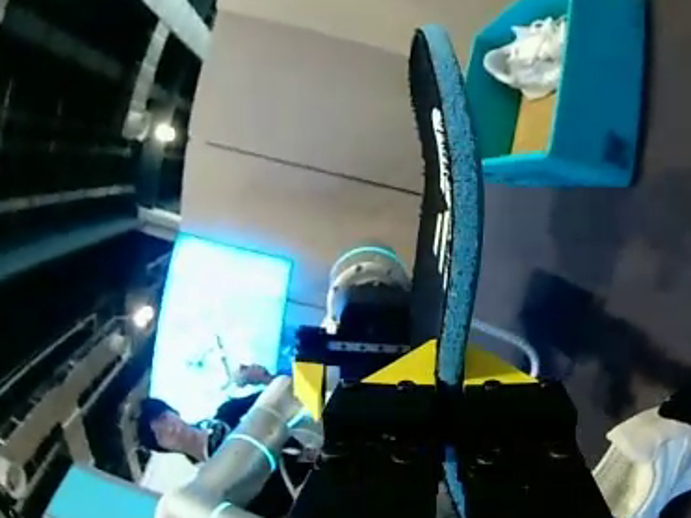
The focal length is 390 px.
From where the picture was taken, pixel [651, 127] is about 14.0 in away.
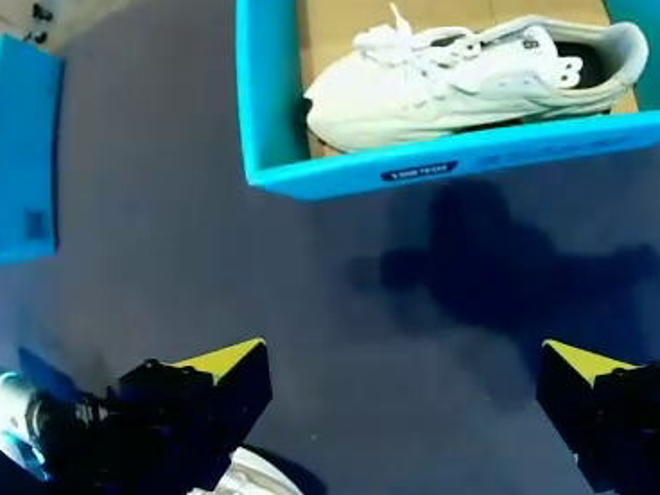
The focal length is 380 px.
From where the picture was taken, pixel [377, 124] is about 10.9 in away.
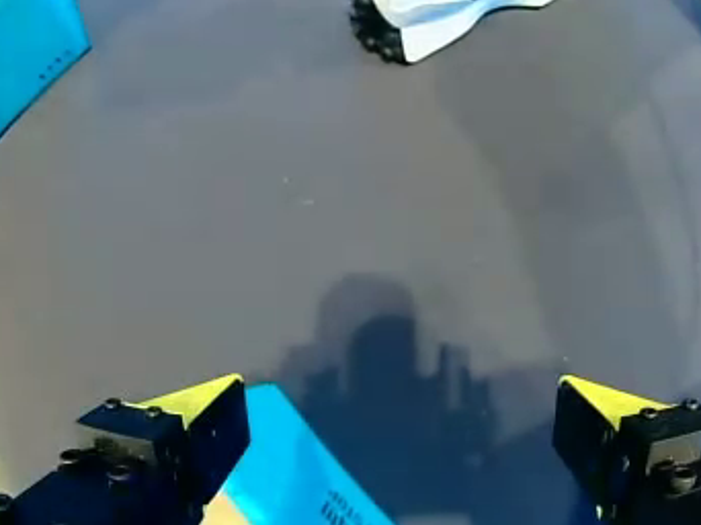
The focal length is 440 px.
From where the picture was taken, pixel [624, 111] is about 12.5 in away.
